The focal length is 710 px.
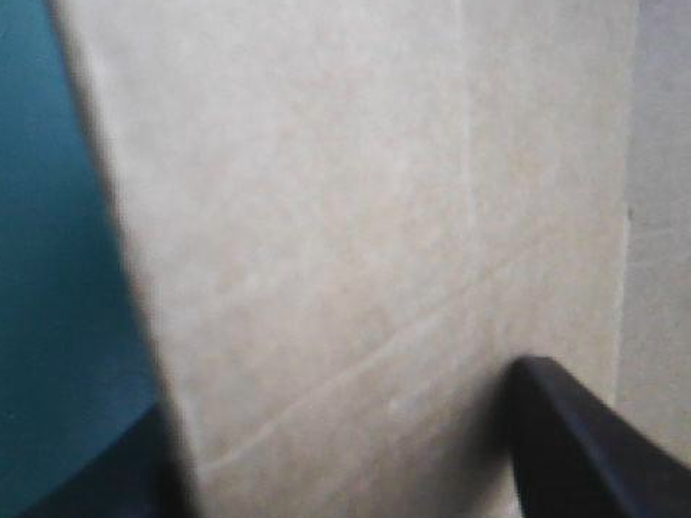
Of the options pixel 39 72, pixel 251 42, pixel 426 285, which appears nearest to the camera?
pixel 251 42

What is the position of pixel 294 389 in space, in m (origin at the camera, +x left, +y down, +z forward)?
(0.006, 0.014, 0.078)

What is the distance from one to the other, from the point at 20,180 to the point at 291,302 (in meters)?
0.183

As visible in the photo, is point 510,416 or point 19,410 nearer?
point 510,416

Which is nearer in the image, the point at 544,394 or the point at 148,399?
the point at 544,394

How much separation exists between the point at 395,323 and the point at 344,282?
0.012 metres

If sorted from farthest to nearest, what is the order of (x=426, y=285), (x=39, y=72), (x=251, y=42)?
(x=39, y=72) → (x=426, y=285) → (x=251, y=42)

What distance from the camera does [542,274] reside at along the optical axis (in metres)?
0.123

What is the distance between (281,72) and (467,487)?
0.248 ft

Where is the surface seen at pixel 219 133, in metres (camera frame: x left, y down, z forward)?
(0.011, -0.011, 0.064)

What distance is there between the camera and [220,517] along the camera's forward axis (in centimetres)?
7.5

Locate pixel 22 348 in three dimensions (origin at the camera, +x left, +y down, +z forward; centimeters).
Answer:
(10.2, 2.8, 23.2)

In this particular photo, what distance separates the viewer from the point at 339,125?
0.249 feet

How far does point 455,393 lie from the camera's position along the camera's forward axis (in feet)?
0.345

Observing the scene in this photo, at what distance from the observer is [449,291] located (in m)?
0.099

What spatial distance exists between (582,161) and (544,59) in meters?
0.028

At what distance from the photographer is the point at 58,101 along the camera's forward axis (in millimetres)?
228

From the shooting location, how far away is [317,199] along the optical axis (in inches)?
2.97

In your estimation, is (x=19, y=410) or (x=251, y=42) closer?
(x=251, y=42)

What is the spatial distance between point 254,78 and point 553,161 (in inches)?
2.74

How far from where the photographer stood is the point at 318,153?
0.074 metres

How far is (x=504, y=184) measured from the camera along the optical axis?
107 mm
